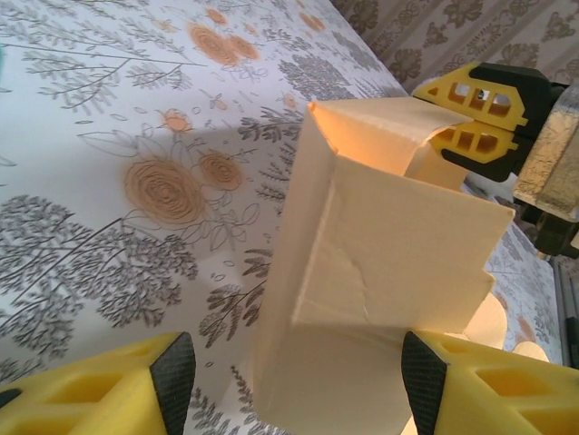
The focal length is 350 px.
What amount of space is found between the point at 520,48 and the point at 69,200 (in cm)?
72.3

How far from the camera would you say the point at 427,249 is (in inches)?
3.20

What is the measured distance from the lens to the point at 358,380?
0.321ft

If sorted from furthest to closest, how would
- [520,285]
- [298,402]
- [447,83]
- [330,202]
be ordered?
1. [520,285]
2. [447,83]
3. [298,402]
4. [330,202]

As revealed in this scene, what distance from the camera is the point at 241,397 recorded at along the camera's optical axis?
0.138 m

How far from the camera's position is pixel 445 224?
0.079m

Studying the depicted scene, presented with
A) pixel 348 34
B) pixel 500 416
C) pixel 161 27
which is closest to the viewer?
pixel 500 416

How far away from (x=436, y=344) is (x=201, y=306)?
0.100 metres

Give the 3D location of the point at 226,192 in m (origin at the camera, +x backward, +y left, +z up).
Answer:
(-0.199, 0.035, 0.014)

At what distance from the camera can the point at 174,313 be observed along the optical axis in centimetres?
14.1

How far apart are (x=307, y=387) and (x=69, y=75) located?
0.598 feet

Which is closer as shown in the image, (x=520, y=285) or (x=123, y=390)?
(x=123, y=390)

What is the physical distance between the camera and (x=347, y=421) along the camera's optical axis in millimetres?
105

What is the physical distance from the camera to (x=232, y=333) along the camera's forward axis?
152 millimetres

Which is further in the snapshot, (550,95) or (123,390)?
(550,95)

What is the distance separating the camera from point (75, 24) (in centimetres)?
20.0

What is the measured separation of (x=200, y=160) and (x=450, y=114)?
0.134 metres

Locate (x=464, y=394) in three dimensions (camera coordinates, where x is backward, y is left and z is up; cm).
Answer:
(-6.2, -3.1, -3.1)

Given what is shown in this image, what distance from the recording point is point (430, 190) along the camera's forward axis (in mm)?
76

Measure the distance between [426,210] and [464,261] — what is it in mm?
17

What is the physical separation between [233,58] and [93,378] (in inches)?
11.15

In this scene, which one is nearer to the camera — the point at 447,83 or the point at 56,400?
the point at 56,400

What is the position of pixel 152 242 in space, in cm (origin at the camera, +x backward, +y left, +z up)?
(-15.3, 5.9, -1.1)
